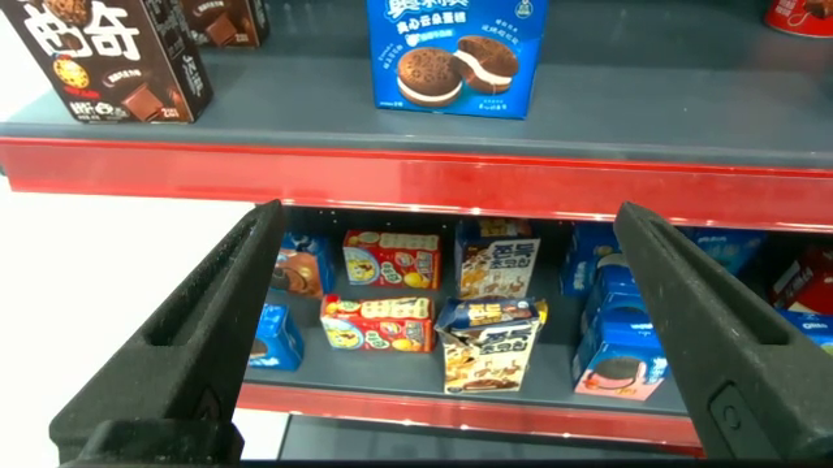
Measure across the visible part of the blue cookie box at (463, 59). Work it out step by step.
Actual size ≈ 10.7 cm
Edge pixels: (371, 59), (536, 59)
Size in the image = 536 − 371 = 165 px
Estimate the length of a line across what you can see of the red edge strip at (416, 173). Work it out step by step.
Actual size ≈ 4.0 cm
Edge pixels: (415, 210), (417, 152)
Size in the image = √((417 − 415)² + (210 − 152)²) = 58 px
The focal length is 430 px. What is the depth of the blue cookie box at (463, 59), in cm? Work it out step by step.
Depth = focal length × actual size / size in the image = 430 × 10.7 / 165 = 27.9 cm
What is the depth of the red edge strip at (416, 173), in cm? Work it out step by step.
Depth = focal length × actual size / size in the image = 430 × 4.0 / 58 = 29.7 cm
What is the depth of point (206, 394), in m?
0.08
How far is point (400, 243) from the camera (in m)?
0.64
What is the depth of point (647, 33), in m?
0.40
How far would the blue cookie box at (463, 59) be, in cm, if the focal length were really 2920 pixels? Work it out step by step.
Depth = focal length × actual size / size in the image = 2920 × 10.7 / 165 = 189.4 cm
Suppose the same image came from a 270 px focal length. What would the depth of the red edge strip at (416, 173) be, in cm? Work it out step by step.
Depth = focal length × actual size / size in the image = 270 × 4.0 / 58 = 18.6 cm
